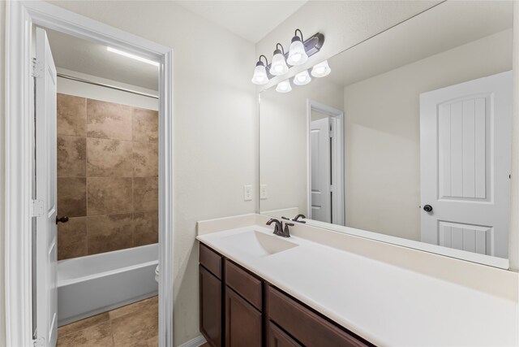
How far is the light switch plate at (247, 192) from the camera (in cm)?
189.2
